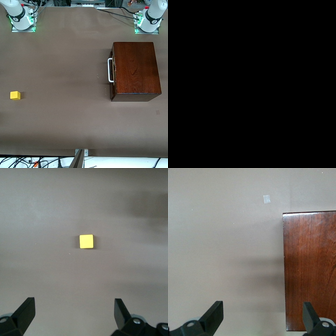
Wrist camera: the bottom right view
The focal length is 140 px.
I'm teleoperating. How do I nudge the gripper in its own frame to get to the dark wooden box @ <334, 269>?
17.4 cm to the right, 0.4 cm up and 19.3 cm forward.
